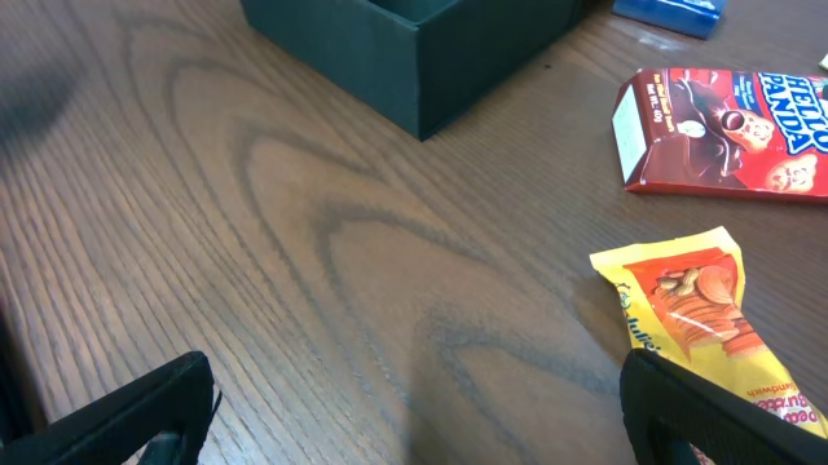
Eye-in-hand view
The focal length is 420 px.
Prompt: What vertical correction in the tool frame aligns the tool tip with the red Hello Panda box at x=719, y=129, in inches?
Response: 1.2 up

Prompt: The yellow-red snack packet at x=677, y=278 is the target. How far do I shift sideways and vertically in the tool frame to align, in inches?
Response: 4.7 to the right, 1.0 down

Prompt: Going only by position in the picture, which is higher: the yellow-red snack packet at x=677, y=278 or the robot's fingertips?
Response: the yellow-red snack packet at x=677, y=278

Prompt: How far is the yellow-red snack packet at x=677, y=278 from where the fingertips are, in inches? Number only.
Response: 5.9

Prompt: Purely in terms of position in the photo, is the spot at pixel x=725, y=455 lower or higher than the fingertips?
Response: lower

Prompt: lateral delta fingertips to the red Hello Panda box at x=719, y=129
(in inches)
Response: 6.2 to the right

